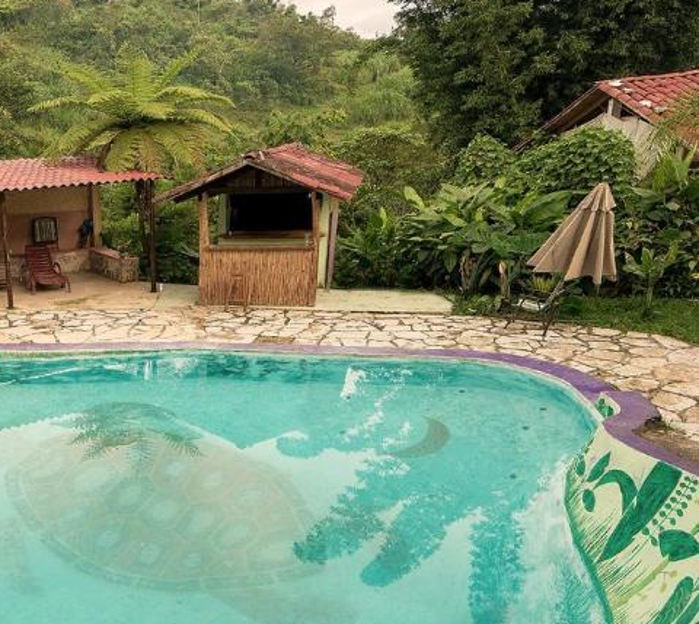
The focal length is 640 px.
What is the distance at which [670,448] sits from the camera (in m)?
6.79

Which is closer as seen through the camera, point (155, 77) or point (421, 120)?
point (155, 77)

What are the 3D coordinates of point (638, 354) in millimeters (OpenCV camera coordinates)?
(4095, 545, 10220)

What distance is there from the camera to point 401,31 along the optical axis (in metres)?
18.0

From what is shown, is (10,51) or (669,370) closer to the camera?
(669,370)

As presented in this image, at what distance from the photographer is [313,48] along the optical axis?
3999 centimetres

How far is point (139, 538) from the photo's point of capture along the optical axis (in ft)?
21.9

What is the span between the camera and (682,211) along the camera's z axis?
12675mm

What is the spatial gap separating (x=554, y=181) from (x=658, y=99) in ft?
9.14

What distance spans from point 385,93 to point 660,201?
86.0 feet

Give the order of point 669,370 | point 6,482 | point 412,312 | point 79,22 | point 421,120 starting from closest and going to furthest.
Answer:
point 6,482, point 669,370, point 412,312, point 421,120, point 79,22

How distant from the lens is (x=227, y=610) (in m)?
5.88

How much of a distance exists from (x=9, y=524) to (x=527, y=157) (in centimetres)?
1205

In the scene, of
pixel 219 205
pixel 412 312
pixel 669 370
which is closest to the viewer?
pixel 669 370

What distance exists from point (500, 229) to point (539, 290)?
52.4 inches

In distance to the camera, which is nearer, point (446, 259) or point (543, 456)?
point (543, 456)

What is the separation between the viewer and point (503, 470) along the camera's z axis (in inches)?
320

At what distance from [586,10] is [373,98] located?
67.9 ft

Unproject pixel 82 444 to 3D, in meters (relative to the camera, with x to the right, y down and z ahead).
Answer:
(-3.56, 1.72, 8.21)

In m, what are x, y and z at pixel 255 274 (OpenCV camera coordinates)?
(-1.88, -0.77, 12.22)

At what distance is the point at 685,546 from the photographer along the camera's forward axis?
5.60 metres

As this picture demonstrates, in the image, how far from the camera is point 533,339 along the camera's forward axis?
10.8 metres

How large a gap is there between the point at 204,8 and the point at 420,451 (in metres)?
53.9
